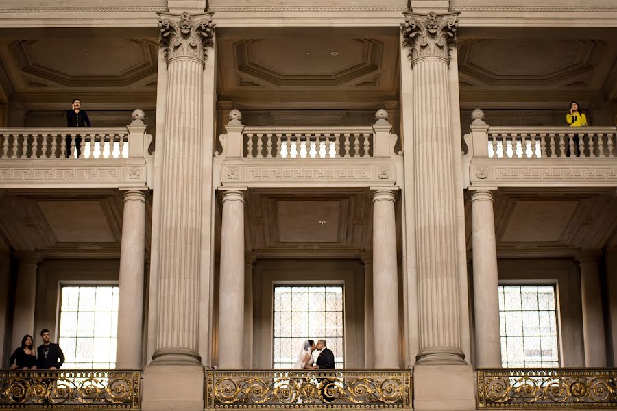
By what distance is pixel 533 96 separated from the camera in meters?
25.6

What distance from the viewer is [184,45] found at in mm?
21438

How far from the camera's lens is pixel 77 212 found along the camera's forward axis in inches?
938

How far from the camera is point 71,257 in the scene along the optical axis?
2578cm

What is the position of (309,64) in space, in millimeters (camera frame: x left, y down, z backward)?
(-22, -3002, -24641)

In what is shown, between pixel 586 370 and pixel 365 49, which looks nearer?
pixel 586 370

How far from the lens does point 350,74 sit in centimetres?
2492

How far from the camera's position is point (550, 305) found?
26.2 meters

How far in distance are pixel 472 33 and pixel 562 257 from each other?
663cm

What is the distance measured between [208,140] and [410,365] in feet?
18.1

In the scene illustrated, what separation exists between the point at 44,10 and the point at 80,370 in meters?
7.26

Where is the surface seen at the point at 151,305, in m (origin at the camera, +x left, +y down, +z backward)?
(2.71, 1.73, -19.89)

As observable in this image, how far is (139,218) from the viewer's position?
2100cm

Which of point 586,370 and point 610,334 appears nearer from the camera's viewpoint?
point 586,370

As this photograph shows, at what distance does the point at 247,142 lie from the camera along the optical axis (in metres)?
23.9

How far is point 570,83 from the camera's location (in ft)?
82.8

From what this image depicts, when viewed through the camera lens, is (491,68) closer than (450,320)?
No

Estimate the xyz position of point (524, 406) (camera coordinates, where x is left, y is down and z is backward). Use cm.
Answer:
(-342, 319, -1833)

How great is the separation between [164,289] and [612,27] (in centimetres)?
966

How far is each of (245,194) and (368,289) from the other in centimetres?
521

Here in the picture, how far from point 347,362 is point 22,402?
28.5 ft
